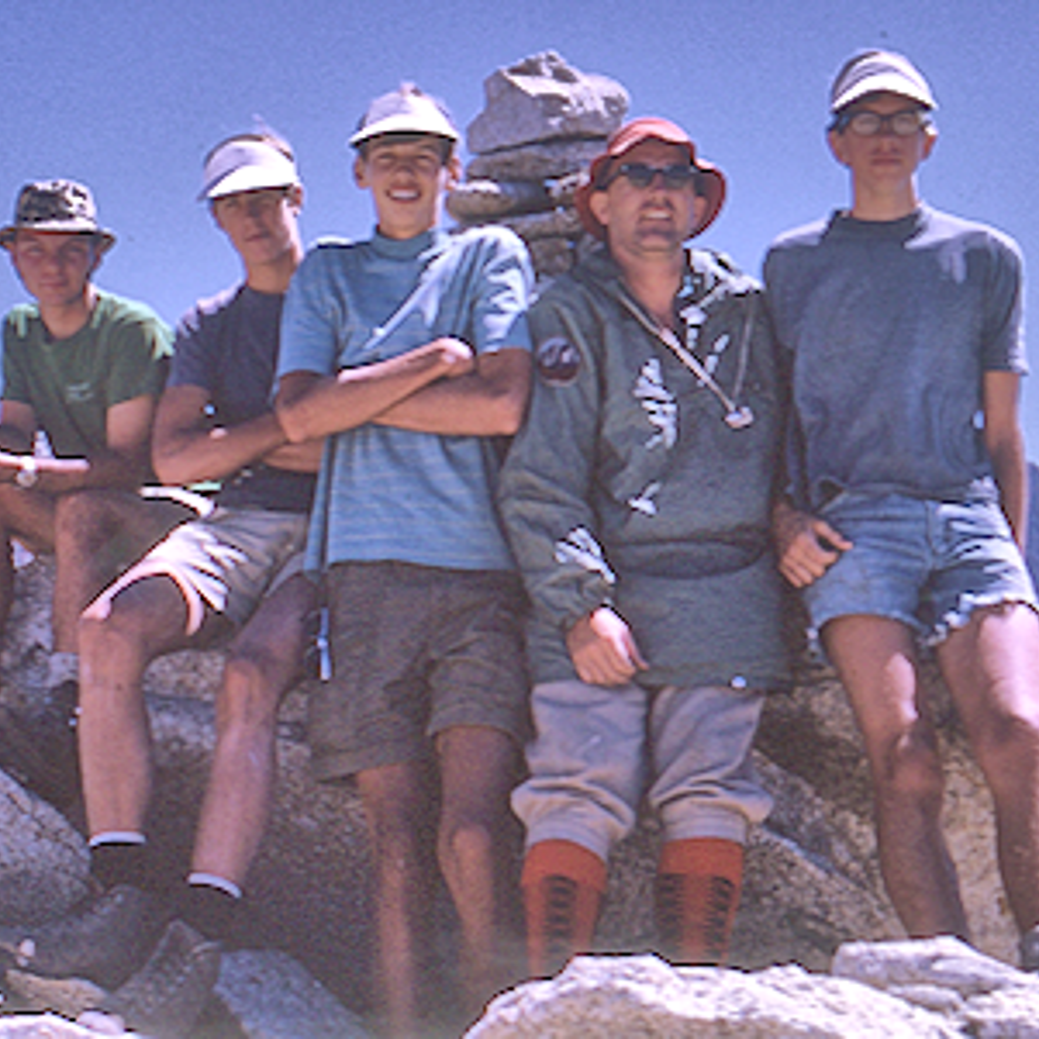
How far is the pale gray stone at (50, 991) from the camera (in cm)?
481.2
